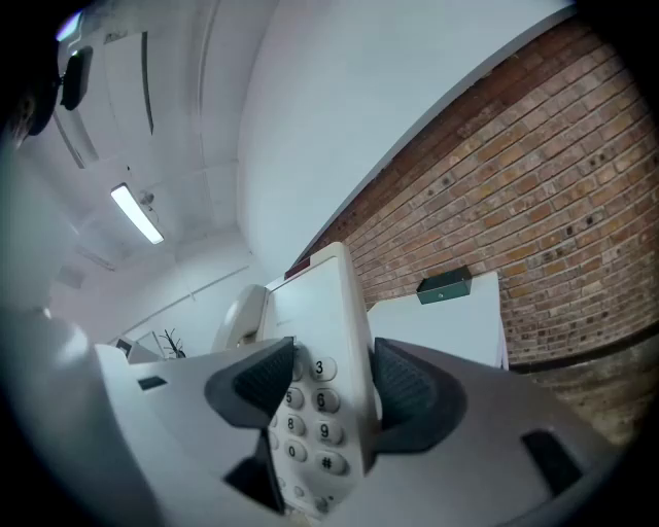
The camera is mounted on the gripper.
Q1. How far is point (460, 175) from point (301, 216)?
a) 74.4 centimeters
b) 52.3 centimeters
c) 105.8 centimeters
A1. c)

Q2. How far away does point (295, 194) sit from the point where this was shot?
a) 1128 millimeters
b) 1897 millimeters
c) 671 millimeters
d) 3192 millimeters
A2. a)

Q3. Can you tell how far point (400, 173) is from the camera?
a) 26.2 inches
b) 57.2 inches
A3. a)

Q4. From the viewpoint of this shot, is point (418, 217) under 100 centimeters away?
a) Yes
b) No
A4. a)

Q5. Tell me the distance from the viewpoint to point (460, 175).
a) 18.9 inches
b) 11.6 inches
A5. a)

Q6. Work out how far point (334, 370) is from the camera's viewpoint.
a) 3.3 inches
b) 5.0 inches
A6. a)

